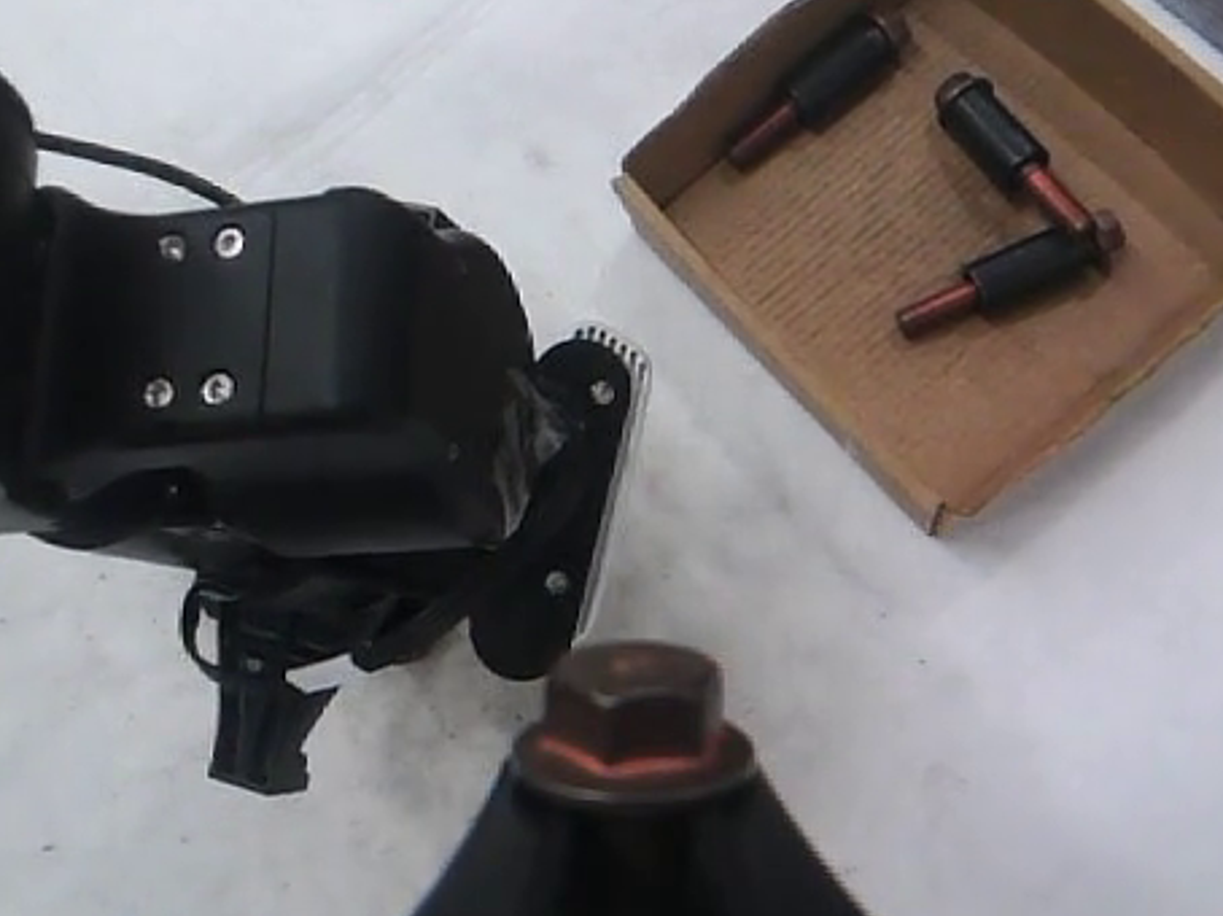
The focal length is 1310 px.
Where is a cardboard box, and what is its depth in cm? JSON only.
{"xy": [806, 246], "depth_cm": 45.2}
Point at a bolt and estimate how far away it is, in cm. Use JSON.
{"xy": [219, 386], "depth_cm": 21.9}
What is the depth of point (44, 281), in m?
0.225
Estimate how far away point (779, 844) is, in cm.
9.6
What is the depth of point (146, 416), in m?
0.221
